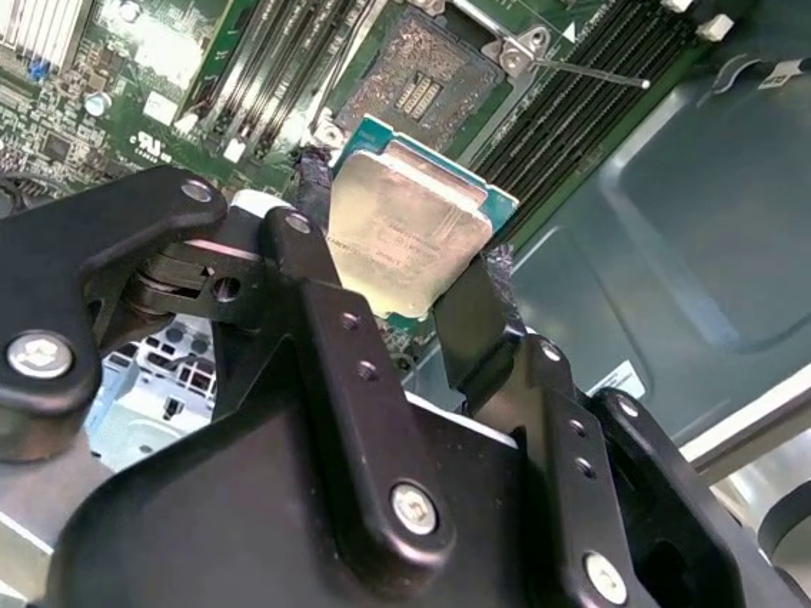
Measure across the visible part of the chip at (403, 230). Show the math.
Real span ≈ 4.2 cm
Edges: (331, 187), (465, 268)
Span in the image = √((465 - 331)² + (268 - 187)²) = 157 px
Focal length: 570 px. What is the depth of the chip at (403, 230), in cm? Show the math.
Distance = focal length · real span / span in the image = 570 · 4.2 / 157 = 15.2 cm
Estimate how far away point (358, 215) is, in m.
0.143
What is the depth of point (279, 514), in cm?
6.1
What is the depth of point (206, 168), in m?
0.274
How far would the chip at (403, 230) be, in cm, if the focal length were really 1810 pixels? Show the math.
Distance = focal length · real span / span in the image = 1810 · 4.2 / 157 = 48.4 cm
